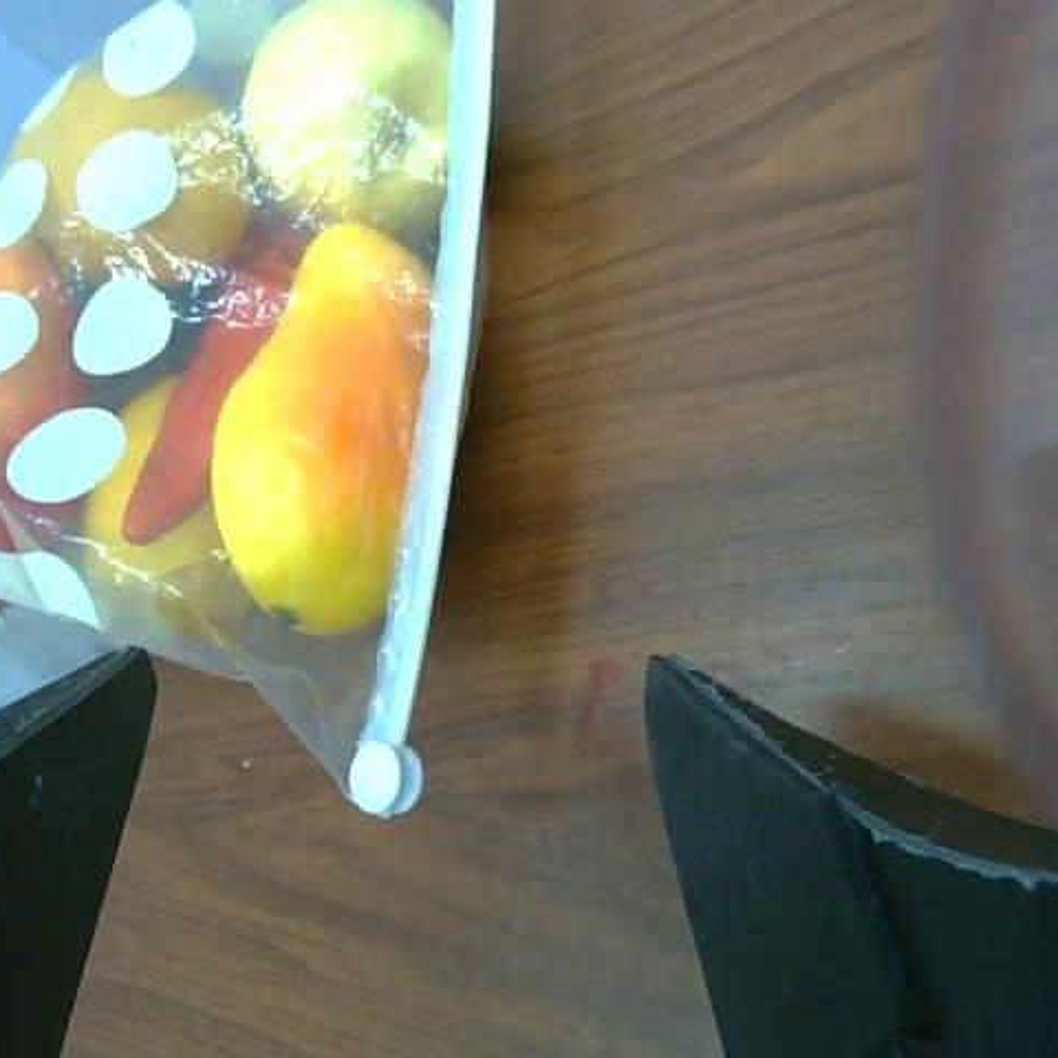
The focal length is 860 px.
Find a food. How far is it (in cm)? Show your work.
Pixel: (349, 78)
Endpoints: (245, 120), (446, 120)
Size in pixels = 446 - 245 = 201 px
Physical size ≈ 5.6 cm
Depth = focal length × physical size / size in pixels = 860 × 5.6 / 201 = 24.0 cm
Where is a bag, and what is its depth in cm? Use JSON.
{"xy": [197, 351], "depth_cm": 22.4}
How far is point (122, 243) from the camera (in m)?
0.229
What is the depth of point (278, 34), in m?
0.238
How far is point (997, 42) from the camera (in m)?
0.192
